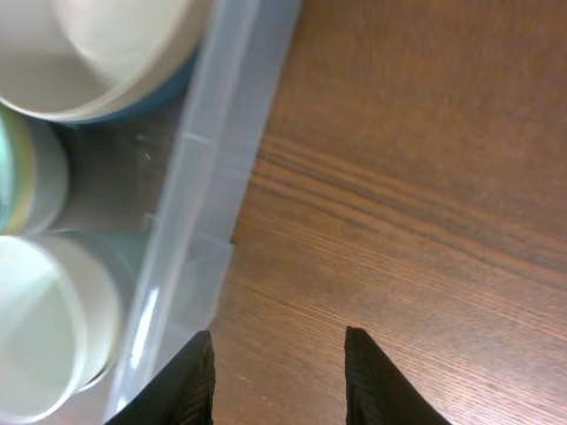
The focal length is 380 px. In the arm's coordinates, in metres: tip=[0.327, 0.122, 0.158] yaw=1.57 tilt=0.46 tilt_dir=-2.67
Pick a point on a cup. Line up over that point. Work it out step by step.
Cup: pixel (30, 305)
Where the gripper would land: (325, 258)
Error right in the image ~ -0.123 m
Error up in the image ~ -0.010 m
Image right, in the arm's axes = (cos(yaw), sin(yaw)) = (cos(1.57), sin(1.57)) = (0.001, 1.000)
Image up, in the arm's axes = (-sin(yaw), cos(yaw)) = (-1.000, 0.001)
Move = error right * image right + error up * image up = -0.123 * (0.001, 1.000) + (-0.010) * (-1.000, 0.001) = (0.010, -0.123) m
New position = tip + move = (0.327, 0.122) + (0.010, -0.123) = (0.337, -0.001) m
Distance to move = sqrt(0.010**2 + (-0.123)**2) = 0.123 m
Lined up already (within 0.02 m)? 0.123 >= 0.02, so no
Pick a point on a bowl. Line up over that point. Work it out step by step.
Bowl: pixel (69, 58)
Where the gripper would land: (325, 258)
Error right in the image ~ -0.178 m
Error up in the image ~ 0.139 m
Image right, in the arm's axes = (cos(yaw), sin(yaw)) = (cos(1.57), sin(1.57)) = (0.001, 1.000)
Image up, in the arm's axes = (-sin(yaw), cos(yaw)) = (-1.000, 0.001)
Move = error right * image right + error up * image up = -0.178 * (0.001, 1.000) + 0.139 * (-1.000, 0.001) = (-0.139, -0.178) m
New position = tip + move = (0.327, 0.122) + (-0.139, -0.178) = (0.188, -0.056) m
Distance to move = sqrt((-0.139)**2 + (-0.178)**2) = 0.226 m
Lined up already (within 0.02 m)? 0.226 >= 0.02, so no
